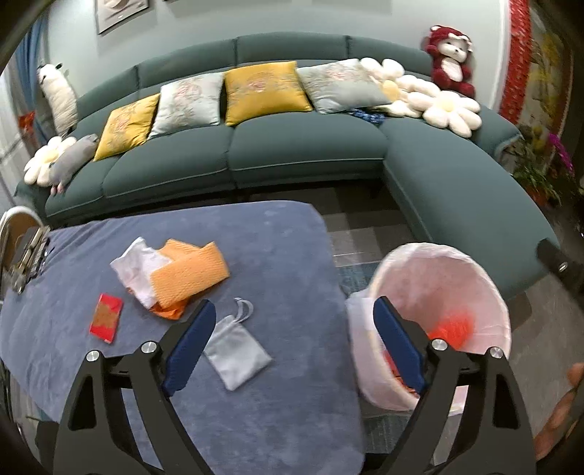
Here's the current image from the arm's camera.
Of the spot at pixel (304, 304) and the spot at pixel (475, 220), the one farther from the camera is the spot at pixel (475, 220).
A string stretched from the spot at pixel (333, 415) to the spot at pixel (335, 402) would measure 2 cm.
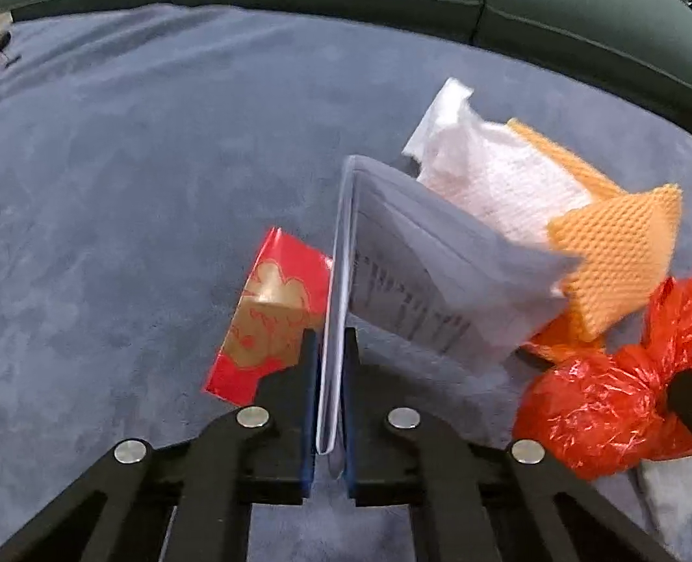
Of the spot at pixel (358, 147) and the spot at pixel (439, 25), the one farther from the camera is the spot at pixel (439, 25).
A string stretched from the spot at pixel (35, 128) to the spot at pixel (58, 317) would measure 20 cm.
